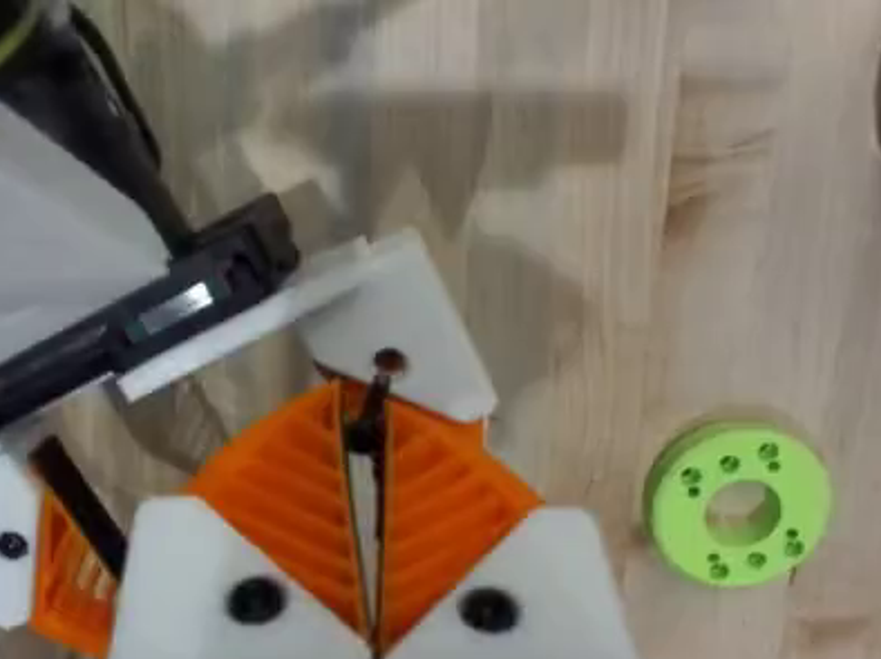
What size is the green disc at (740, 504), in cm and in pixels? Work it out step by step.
Physical size ≈ 8.9 cm
Edge pixels: (645, 504), (828, 504)
Size in pixels = 828 − 645 = 183 px
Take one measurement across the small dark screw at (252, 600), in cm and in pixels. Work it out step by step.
Physical size ≈ 1.0 cm
Edge pixels: (226, 600), (285, 600)
Size in pixels = 285 − 226 = 59 px
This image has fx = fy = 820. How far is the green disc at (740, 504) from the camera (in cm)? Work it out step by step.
Distance from the camera = focal length × physical size / size in pixels = 820 × 8.9 / 183 = 39.9 cm
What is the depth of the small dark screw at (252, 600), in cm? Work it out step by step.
Distance from the camera = focal length × physical size / size in pixels = 820 × 1.0 / 59 = 13.9 cm
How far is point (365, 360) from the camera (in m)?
0.224
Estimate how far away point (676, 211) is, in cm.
38.4
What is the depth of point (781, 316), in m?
0.398
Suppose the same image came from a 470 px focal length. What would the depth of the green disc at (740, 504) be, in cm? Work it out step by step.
Distance from the camera = focal length × physical size / size in pixels = 470 × 8.9 / 183 = 22.9 cm
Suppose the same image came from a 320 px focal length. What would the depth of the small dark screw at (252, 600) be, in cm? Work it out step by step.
Distance from the camera = focal length × physical size / size in pixels = 320 × 1.0 / 59 = 5.4 cm
